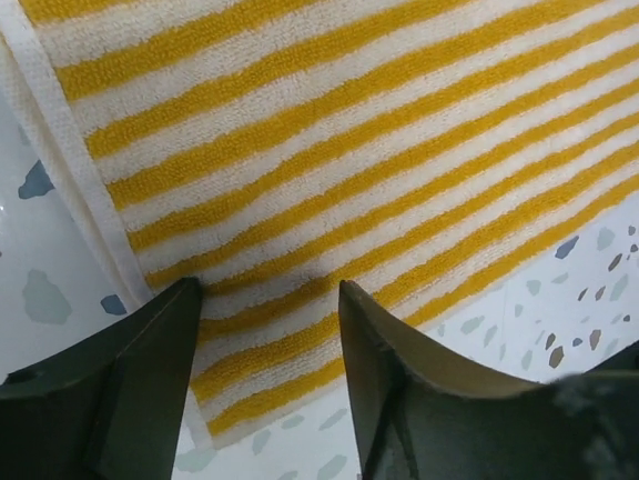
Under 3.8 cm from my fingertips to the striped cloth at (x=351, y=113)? no
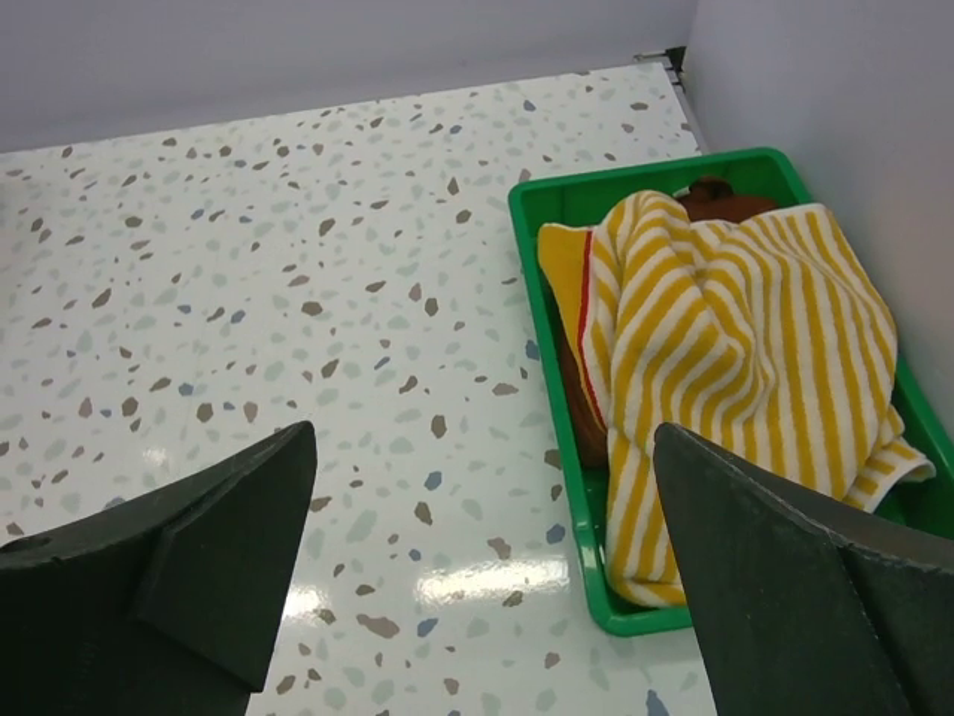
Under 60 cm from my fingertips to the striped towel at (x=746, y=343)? yes
